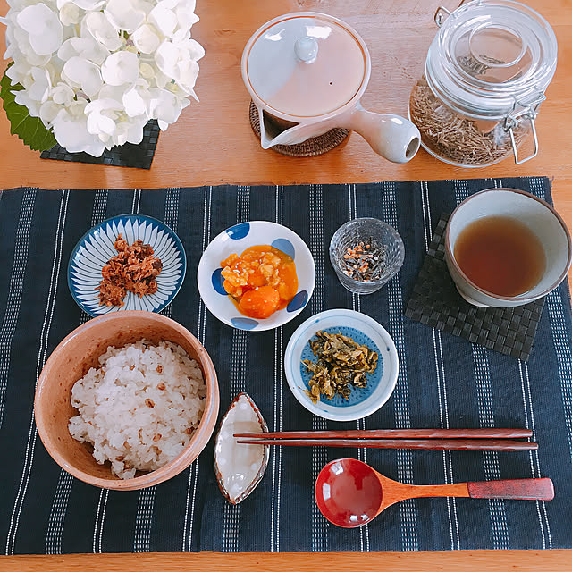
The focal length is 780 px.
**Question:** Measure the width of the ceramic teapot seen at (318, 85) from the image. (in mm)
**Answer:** Maybe 113 millimetres.

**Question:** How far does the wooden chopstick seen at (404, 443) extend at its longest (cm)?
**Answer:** Maybe 22.3 centimetres.

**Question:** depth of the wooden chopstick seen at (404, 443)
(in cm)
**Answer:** Roughly 58.3 centimetres from the viewpoint.

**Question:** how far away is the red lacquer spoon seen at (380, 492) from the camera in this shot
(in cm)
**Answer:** Close to 57.8 centimetres.

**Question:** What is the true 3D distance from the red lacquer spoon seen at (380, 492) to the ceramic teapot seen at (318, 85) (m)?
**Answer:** About 0.315 metres.

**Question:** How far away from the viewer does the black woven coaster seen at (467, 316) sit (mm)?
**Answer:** I'd say 630 millimetres.

